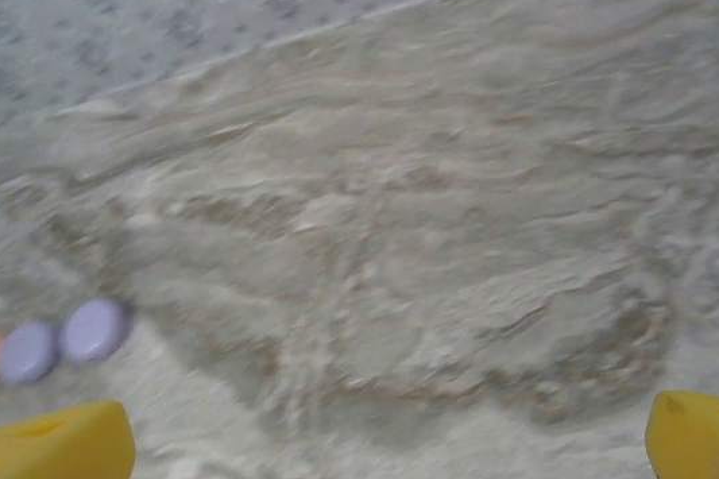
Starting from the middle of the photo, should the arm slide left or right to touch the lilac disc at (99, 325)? left
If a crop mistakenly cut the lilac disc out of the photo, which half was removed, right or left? left
